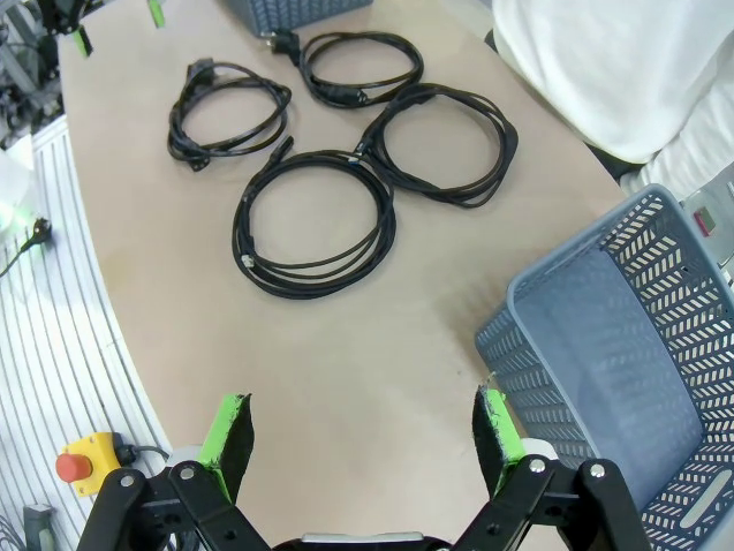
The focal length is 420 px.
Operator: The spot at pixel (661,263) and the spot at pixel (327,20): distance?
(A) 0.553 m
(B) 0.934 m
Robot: (A)
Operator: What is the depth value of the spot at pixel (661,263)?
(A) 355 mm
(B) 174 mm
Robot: (A)
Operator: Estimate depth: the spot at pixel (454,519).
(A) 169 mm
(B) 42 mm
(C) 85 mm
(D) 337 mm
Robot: (D)
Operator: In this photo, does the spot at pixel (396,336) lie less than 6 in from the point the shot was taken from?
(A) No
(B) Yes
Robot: (A)
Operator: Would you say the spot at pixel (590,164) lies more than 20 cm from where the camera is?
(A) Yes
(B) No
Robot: (A)
